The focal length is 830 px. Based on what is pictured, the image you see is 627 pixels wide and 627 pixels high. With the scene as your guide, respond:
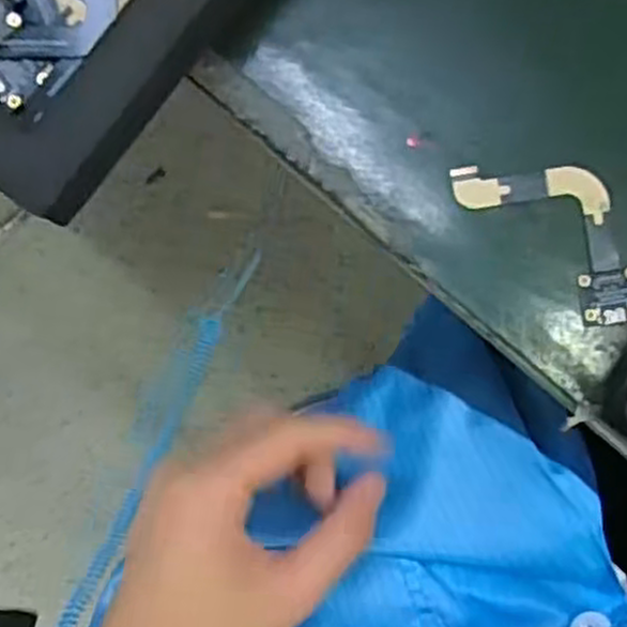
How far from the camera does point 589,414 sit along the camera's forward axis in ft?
0.946

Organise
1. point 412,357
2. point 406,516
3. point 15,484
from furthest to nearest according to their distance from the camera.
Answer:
1. point 15,484
2. point 412,357
3. point 406,516

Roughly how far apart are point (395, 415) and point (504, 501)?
0.075 m

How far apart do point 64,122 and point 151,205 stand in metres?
0.792

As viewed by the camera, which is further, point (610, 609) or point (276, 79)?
point (610, 609)

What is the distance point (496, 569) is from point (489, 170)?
18.1cm

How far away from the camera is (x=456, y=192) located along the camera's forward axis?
0.973 feet

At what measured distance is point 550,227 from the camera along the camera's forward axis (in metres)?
0.294

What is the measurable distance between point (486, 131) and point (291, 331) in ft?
2.339

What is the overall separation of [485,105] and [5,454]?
882 millimetres

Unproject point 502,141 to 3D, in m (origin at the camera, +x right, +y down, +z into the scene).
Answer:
(0.068, -0.061, 0.301)

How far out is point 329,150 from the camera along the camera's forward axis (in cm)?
30.4

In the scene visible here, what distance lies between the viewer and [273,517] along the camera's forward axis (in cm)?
35.5

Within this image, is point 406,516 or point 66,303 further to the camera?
point 66,303

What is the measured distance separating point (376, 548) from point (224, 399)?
667 mm

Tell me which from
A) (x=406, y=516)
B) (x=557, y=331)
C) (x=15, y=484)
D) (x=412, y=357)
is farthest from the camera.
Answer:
(x=15, y=484)

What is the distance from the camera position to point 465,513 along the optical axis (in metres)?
0.366

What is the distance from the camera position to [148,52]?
0.907ft

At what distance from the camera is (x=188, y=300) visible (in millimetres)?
1045

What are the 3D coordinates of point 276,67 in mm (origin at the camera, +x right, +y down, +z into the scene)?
(-13, -87, 307)

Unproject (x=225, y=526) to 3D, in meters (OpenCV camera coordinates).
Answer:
(-0.034, 0.082, 0.313)

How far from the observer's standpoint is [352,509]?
344 millimetres

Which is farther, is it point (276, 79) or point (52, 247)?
point (52, 247)
